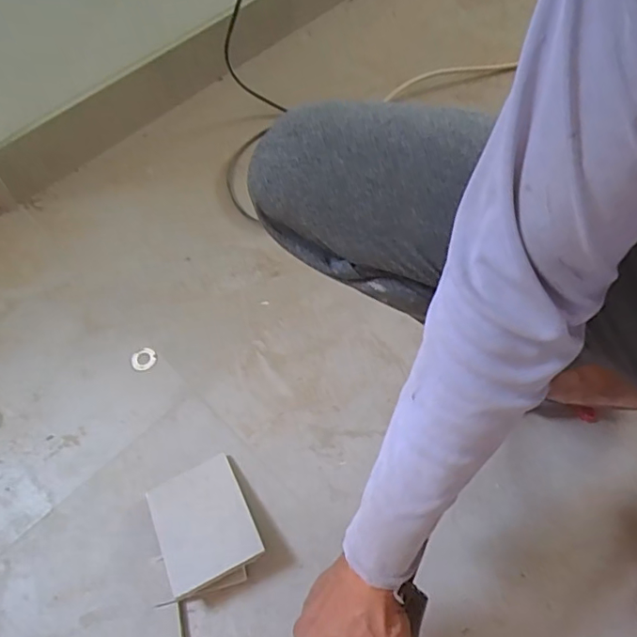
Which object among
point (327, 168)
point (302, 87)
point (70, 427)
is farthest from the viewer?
point (302, 87)

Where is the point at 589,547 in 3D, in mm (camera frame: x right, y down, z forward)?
(282, 238, 550)

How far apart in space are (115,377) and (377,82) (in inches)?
28.50

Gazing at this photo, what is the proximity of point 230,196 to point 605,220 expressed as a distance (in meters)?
0.596

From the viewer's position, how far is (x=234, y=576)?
20.77 inches

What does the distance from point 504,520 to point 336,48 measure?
2.616 feet

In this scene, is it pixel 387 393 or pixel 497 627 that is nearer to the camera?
pixel 497 627

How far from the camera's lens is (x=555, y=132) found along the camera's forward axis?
0.784 ft

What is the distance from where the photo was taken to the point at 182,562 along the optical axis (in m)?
0.521

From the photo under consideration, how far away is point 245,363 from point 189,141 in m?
0.383

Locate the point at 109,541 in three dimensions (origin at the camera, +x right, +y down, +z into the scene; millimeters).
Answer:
(-218, 232, 550)

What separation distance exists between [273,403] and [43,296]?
338 mm

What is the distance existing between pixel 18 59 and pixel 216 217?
429mm

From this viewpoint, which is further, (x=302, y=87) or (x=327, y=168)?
(x=302, y=87)

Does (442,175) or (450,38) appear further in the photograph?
(450,38)

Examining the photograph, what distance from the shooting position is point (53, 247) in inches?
28.38

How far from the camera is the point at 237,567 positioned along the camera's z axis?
1.695 feet

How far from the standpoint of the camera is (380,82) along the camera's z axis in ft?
3.294

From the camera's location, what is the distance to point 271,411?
621mm

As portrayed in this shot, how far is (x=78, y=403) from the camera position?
623mm

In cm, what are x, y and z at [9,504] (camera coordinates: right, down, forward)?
(-33.4, 20.1, 57.2)

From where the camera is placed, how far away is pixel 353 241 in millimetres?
387

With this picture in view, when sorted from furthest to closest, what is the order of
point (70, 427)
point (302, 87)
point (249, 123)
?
point (302, 87) > point (249, 123) > point (70, 427)
